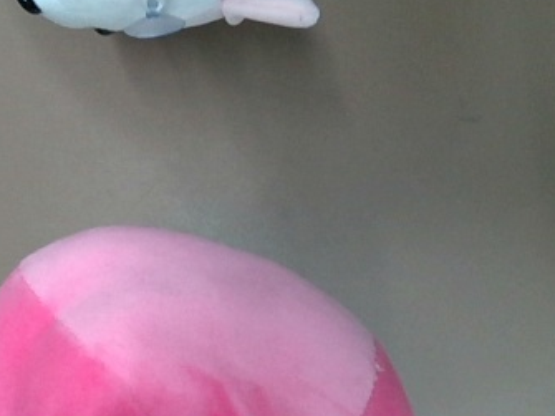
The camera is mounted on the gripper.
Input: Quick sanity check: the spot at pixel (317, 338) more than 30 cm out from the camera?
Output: No
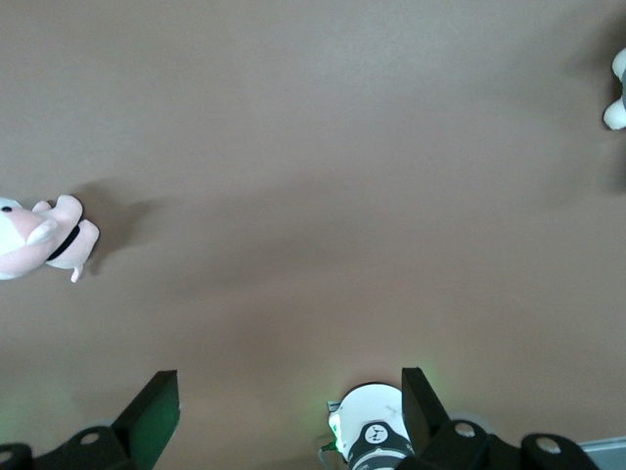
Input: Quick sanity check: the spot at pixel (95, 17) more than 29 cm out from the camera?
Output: Yes
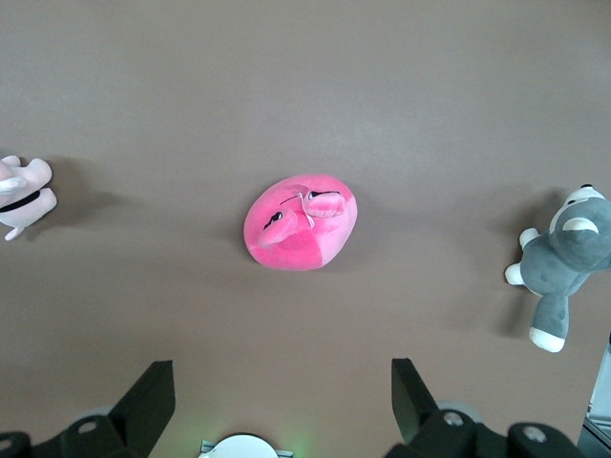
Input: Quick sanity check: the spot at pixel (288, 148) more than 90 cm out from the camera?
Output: No
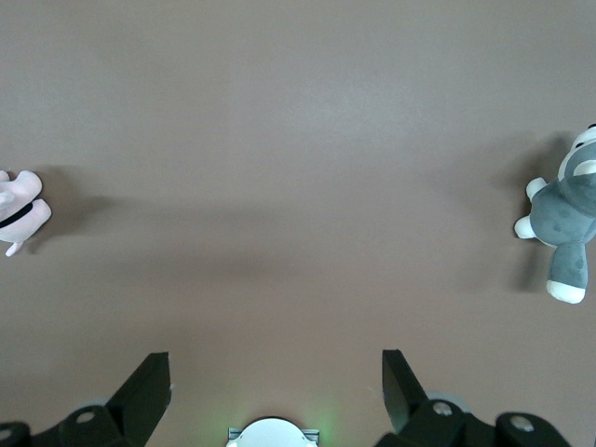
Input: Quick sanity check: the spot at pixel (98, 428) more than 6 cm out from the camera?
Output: Yes
